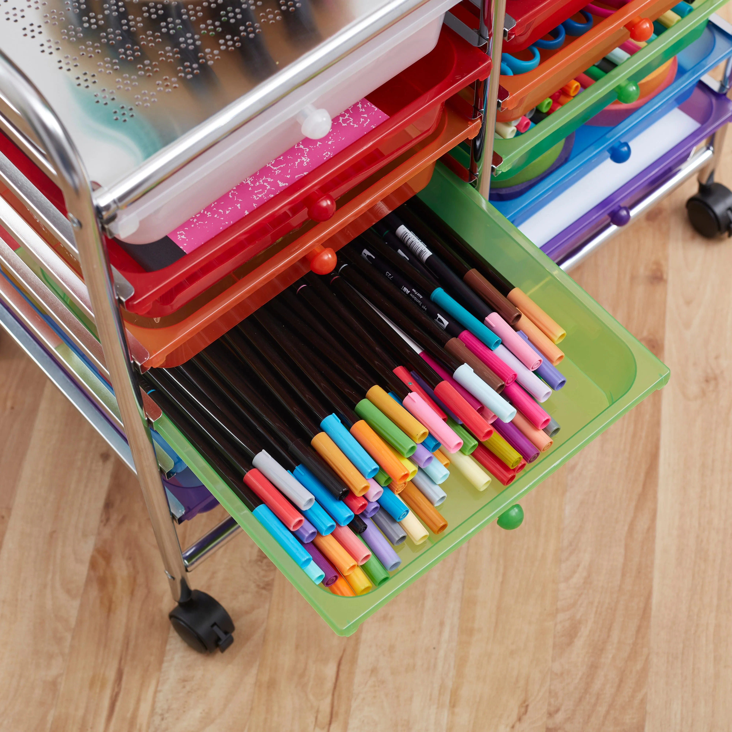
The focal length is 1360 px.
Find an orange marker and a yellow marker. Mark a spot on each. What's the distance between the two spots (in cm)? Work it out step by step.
Orange marker: at (378, 452), depth ≈ 82.9 cm
Yellow marker: at (397, 414), depth ≈ 83.6 cm
Gap across the image ≈ 2.6 cm
Depth gap = 83.6 − 82.9 = 0.7 cm
Straight-line distance = √(gap across the image² + depth gap²) = √(2.6² + 0.7²) = 2.7 cm
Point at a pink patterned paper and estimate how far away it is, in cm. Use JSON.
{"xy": [277, 176], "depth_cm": 77.5}
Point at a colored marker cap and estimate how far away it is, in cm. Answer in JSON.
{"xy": [282, 535], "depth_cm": 80.6}
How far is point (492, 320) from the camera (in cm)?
87.0
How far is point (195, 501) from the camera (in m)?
0.965
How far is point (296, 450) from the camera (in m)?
0.831
